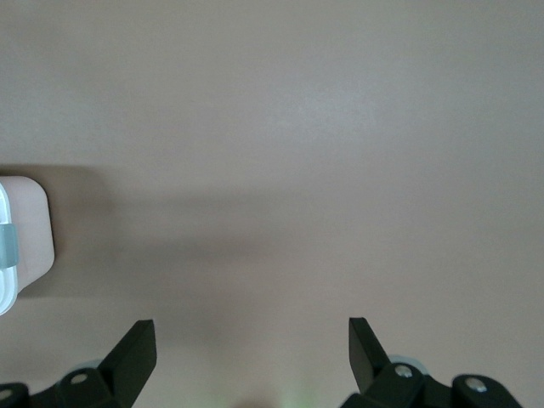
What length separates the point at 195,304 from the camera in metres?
0.66

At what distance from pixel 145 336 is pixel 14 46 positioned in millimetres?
683

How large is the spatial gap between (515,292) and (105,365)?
2.501 ft

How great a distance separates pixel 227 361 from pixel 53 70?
647 mm

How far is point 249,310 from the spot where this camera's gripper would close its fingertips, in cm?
51.9

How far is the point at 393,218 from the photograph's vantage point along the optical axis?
621mm

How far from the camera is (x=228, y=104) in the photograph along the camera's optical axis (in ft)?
1.93

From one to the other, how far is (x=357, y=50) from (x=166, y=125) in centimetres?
36.4

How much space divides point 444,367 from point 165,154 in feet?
2.31

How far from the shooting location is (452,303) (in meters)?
0.65

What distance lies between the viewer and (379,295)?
0.65 m

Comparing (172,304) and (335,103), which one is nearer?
(335,103)

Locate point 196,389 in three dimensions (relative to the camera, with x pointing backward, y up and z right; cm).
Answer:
(-69.2, -39.1, -16.4)

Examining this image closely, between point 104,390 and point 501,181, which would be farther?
point 501,181

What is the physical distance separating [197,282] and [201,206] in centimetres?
15.3

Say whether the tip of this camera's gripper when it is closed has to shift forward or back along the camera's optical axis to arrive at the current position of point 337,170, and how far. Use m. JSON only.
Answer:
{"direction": "forward", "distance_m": 0.443}

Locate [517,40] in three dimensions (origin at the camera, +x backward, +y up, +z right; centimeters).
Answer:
(-56.3, 28.5, 41.9)

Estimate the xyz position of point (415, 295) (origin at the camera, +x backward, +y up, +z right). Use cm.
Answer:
(-64.8, -17.8, 28.0)

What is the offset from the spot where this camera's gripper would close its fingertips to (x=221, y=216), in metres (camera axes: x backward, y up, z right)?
(-0.462, 0.039, -0.089)

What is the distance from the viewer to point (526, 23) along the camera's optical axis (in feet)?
1.83

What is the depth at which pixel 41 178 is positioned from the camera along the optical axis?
616 millimetres

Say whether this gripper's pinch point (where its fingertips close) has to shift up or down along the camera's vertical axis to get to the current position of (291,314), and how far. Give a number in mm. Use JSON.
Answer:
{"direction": "down", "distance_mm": 160}

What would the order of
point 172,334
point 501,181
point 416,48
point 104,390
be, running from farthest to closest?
point 172,334 → point 501,181 → point 416,48 → point 104,390

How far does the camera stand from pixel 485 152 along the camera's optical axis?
1.959 ft

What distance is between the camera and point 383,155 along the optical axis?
1.972ft

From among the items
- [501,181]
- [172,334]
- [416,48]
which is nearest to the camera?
[416,48]

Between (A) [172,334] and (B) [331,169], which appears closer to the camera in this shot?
(B) [331,169]
